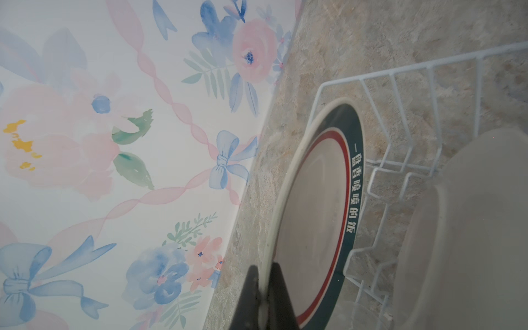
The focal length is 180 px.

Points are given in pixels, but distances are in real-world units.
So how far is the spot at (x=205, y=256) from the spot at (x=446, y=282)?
19.8 inches

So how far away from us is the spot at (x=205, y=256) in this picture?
19.7 inches

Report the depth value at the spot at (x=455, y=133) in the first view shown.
8.0 inches

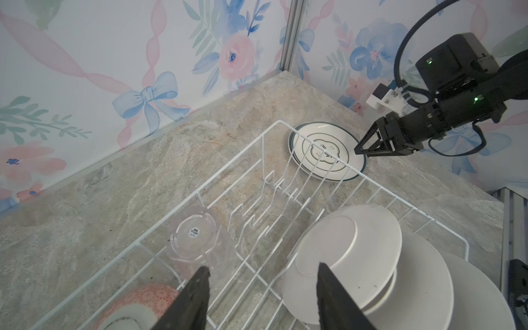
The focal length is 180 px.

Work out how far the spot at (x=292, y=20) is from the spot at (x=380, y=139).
18.8 inches

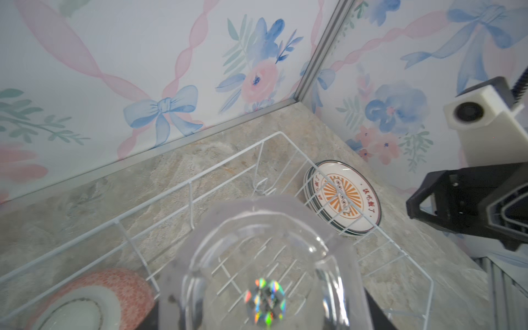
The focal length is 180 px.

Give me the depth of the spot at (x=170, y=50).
11.8 inches

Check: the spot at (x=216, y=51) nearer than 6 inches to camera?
No

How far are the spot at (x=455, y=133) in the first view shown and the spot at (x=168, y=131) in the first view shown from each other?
18.1 inches

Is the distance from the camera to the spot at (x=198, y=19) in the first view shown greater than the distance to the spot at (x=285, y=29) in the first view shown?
No

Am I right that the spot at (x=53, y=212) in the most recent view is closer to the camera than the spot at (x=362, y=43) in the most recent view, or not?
Yes

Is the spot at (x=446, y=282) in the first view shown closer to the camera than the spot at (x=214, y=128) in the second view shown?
Yes

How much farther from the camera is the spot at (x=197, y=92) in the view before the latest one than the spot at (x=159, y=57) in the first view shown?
5.6 inches

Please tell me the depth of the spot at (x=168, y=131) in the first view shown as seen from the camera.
15.7 inches

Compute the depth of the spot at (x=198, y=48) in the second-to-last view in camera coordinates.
17.4 inches

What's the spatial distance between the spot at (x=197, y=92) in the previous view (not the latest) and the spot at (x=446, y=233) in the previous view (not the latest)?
26.1 inches

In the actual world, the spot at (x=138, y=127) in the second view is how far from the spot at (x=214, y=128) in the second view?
6.8 inches

